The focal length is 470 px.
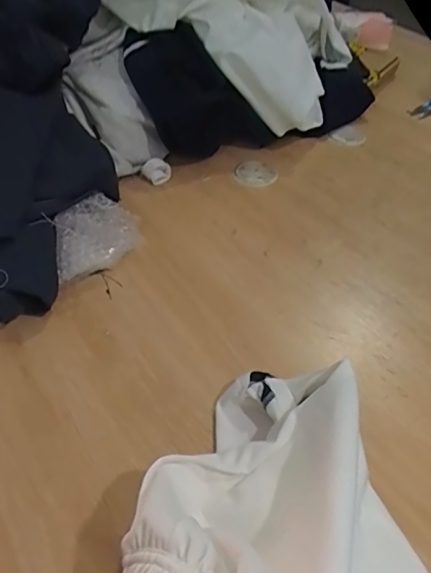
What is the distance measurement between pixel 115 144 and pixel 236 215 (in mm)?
198

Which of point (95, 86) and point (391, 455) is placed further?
point (95, 86)

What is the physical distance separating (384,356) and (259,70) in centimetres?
46.1

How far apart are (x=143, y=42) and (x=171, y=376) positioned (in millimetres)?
494

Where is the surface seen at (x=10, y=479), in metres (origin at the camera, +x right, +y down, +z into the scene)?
(-0.173, 0.164, 0.409)

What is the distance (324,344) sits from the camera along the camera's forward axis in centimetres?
49.5

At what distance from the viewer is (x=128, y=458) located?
0.415 metres

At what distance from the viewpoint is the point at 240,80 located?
2.337 ft

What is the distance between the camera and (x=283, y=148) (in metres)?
0.758

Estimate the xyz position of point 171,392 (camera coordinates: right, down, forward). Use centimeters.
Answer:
(-4.2, 10.5, 46.5)

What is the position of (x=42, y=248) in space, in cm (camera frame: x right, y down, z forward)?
(-18.5, -4.0, 53.0)

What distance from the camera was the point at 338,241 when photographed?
61.2cm

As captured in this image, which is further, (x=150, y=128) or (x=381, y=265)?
(x=150, y=128)

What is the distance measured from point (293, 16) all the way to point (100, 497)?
2.287ft

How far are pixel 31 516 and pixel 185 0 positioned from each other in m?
0.667

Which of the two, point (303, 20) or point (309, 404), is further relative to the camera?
point (303, 20)

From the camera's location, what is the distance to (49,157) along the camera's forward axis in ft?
1.915

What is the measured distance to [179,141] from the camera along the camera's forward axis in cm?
72.6

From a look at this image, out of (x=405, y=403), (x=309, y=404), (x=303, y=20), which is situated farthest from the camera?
(x=303, y=20)

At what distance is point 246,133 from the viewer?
2.430 ft

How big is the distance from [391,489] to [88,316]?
0.348m

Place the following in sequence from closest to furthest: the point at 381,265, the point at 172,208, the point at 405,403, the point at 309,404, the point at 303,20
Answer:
1. the point at 309,404
2. the point at 405,403
3. the point at 381,265
4. the point at 172,208
5. the point at 303,20

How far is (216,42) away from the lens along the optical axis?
699 mm
